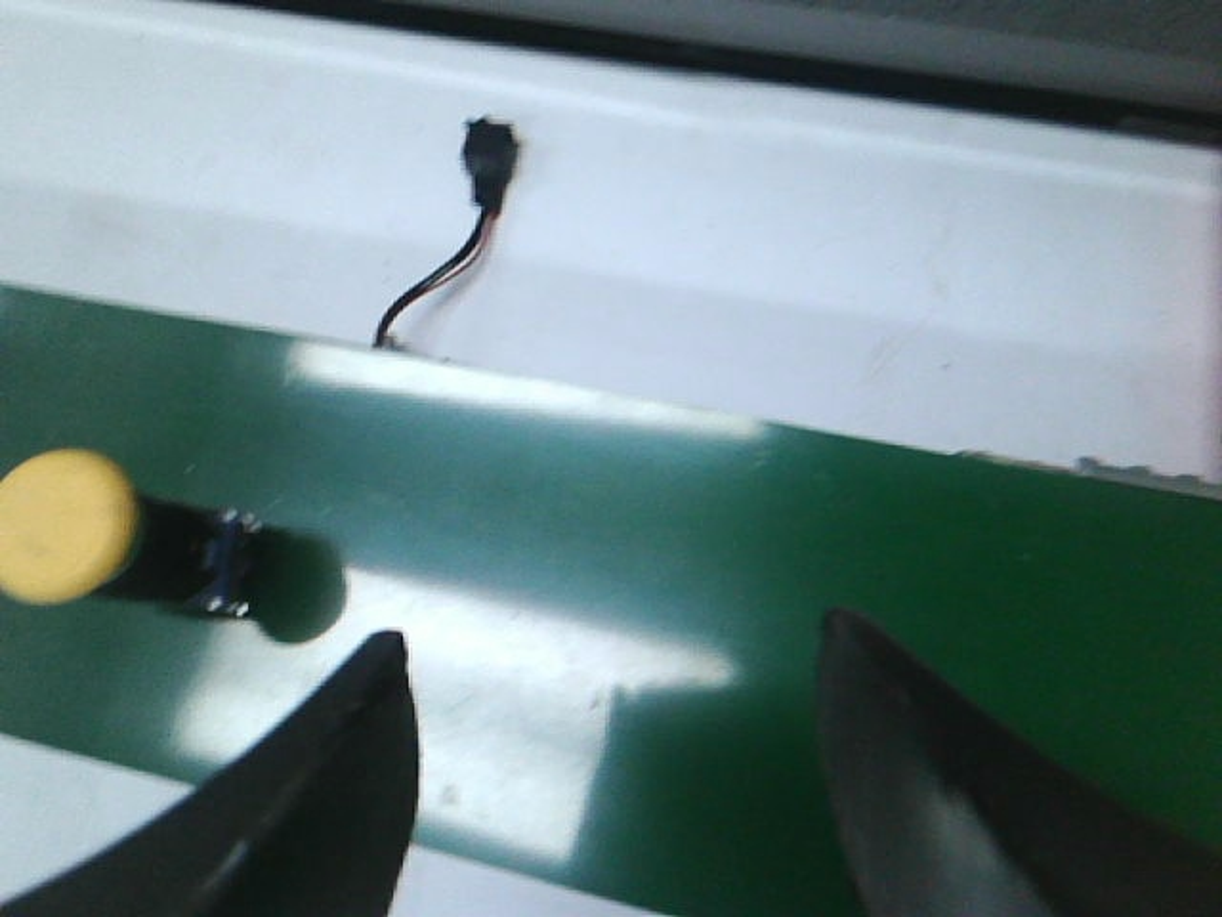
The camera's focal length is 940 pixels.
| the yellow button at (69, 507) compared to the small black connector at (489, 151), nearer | yellow button |
